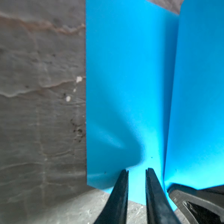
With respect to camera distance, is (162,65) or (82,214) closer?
(162,65)

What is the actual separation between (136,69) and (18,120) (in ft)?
0.191

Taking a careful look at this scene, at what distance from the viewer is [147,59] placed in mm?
68

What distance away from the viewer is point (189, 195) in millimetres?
106

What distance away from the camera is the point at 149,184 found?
0.264 ft

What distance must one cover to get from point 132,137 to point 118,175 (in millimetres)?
30

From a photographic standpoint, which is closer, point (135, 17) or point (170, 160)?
point (135, 17)

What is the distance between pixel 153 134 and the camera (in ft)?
0.287

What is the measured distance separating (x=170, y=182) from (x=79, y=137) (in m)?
0.095

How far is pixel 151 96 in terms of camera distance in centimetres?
7.6

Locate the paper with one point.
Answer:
(123, 87)

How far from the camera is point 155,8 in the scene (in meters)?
0.062

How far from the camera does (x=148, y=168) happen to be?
9.2 cm

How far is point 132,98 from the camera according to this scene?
0.239ft

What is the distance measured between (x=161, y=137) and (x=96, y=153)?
0.048 m

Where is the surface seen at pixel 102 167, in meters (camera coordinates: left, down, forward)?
(0.005, 0.034, 0.086)

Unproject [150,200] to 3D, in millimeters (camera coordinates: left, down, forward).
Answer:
(-23, 48, 71)

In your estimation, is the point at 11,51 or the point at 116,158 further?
the point at 116,158
